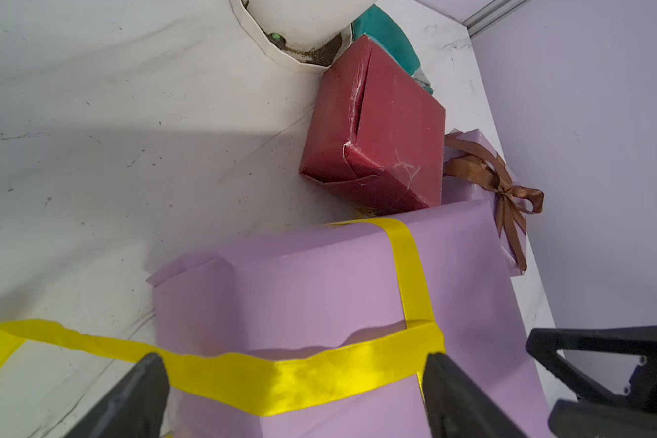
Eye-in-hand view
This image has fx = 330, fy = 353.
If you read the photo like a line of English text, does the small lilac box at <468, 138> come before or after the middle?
after
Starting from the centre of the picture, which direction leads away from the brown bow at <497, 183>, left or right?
left
